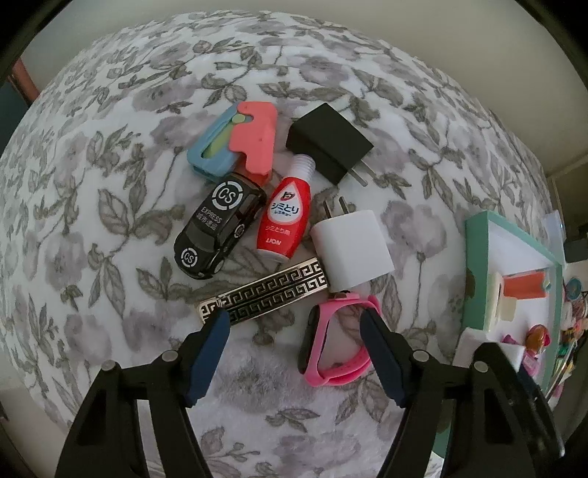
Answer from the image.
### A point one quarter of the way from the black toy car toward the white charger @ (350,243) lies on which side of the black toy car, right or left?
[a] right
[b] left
a

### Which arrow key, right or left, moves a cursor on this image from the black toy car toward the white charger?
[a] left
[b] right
b

